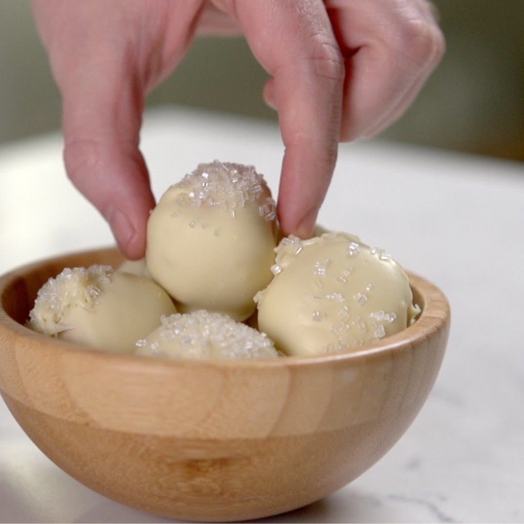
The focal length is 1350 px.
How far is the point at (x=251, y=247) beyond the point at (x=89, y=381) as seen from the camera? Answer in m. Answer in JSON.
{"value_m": 0.048}

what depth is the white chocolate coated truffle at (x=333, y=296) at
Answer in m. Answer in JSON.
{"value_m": 0.333}

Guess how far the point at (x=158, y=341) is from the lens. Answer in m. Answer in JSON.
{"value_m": 0.321}

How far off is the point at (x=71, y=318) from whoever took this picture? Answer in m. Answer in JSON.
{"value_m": 0.337}

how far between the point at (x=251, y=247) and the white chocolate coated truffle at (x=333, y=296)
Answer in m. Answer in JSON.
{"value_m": 0.030}

